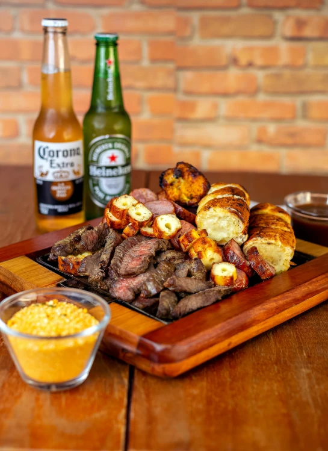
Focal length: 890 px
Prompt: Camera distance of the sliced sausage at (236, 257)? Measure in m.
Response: around 0.848 meters

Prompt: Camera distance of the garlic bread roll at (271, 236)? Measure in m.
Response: around 0.875 meters

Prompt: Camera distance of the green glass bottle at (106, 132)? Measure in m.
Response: around 1.068 meters

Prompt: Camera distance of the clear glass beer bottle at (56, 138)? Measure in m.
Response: around 1.025 meters

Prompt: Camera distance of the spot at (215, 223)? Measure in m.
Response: around 0.880 meters

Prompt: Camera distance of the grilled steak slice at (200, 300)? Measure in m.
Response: around 0.793 meters

